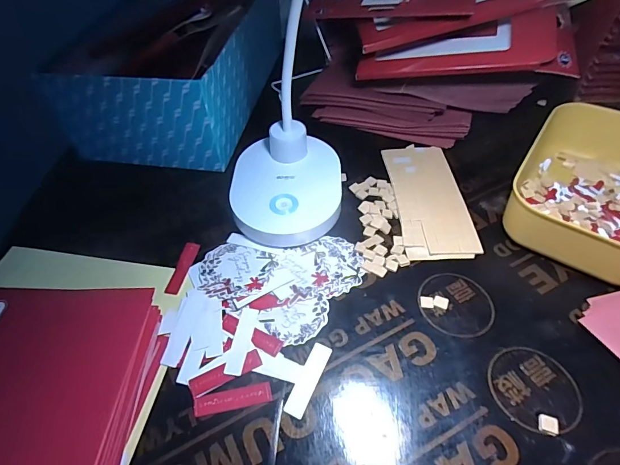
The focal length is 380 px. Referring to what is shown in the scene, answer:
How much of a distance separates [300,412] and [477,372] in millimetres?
142

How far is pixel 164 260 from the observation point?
1.248 feet

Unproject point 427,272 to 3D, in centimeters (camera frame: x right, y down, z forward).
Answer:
(10.9, 3.7, 36.7)

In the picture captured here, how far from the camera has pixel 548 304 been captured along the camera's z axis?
0.345 meters

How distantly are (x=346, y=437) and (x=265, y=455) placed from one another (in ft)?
0.195

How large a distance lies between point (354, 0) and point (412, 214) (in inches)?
11.06

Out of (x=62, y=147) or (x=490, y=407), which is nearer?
(x=490, y=407)

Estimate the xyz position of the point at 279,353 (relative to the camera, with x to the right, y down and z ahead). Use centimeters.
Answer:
(-2.6, 10.1, 31.5)

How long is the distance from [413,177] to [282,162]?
0.148 metres

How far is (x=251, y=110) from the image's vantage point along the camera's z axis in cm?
53.8

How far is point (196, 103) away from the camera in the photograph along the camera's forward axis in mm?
391

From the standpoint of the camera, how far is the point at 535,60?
16.52 inches

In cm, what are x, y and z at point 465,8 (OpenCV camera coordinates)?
(16.6, -24.1, 42.3)

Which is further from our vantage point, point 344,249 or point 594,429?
point 344,249

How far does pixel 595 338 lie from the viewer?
320 millimetres

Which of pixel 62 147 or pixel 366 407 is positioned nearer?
pixel 366 407

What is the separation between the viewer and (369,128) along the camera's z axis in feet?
1.639

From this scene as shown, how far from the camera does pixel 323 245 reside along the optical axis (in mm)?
388

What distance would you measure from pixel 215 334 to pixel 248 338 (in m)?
0.029

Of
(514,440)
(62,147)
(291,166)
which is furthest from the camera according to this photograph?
(62,147)

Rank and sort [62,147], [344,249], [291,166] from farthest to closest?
[62,147] → [291,166] → [344,249]

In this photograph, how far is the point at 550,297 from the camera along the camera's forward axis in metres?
0.349

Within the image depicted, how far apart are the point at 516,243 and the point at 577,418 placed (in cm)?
15.8
